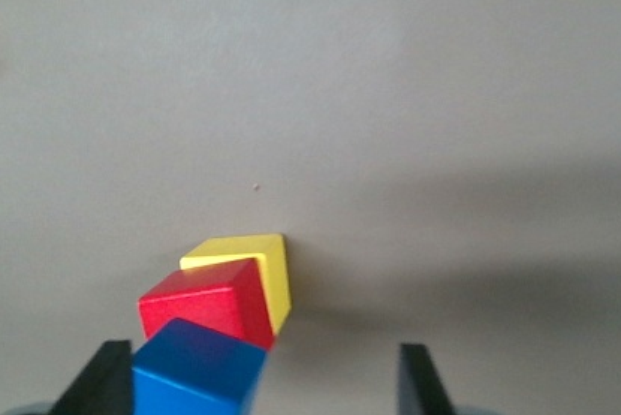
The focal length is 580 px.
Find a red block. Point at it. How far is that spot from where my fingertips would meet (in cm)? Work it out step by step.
Where the fingertips would meet: pixel (270, 369), depth ≈ 16.4 cm
Red block: pixel (220, 297), depth ≈ 25.8 cm
Ahead = object depth - fingertip depth = 25.8 - 16.4 = 9.4 cm
Right of the fingertips ≈ -2.9 cm
Down from the fingertips ≈ 0.2 cm
Straight-line distance = √(ahead² + right² + down²) = √(9.4² + (-2.9)² + 0.2²) = 9.8 cm
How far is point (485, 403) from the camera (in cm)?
34.9
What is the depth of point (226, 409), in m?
0.20
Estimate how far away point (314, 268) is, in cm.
35.7
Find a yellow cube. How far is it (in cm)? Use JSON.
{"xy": [267, 246], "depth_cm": 33.0}
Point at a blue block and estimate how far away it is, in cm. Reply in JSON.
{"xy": [193, 373], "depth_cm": 20.9}
